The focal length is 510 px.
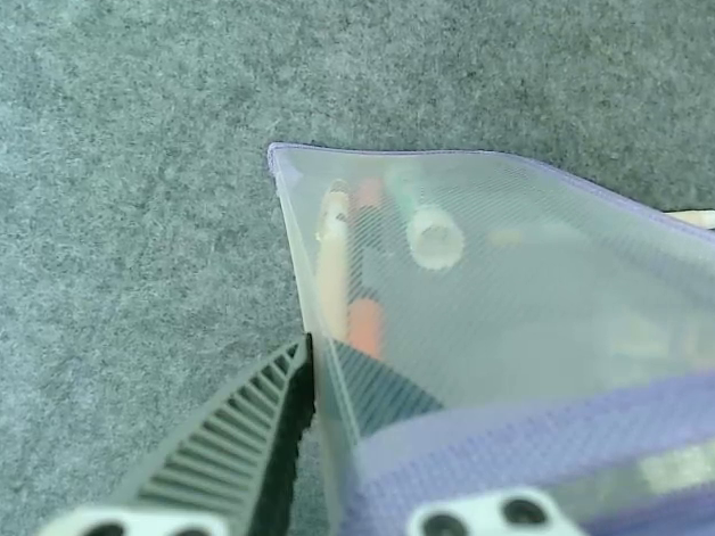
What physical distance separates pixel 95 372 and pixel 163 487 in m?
0.190

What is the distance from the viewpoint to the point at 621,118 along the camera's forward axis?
0.943 ft

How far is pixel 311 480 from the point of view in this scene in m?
0.271

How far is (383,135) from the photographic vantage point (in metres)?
0.263

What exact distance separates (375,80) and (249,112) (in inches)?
2.55

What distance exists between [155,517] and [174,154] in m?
0.204

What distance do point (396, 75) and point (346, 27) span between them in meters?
0.034

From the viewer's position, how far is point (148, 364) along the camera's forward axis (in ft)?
0.819

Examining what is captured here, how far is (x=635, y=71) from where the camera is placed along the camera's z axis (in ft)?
0.942

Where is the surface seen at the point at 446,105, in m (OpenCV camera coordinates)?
(0.046, -0.085, 0.268)

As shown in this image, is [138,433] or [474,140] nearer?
[138,433]

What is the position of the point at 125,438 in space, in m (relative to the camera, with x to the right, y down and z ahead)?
(-0.112, 0.083, 0.250)

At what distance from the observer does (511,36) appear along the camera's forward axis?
10.69 inches

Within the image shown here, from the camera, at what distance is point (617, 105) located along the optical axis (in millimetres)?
287

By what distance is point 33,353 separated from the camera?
239 mm

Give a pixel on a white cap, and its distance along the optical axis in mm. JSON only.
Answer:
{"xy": [435, 237], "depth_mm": 222}

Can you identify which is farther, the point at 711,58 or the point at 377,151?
the point at 711,58

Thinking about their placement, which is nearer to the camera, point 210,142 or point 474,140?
point 210,142
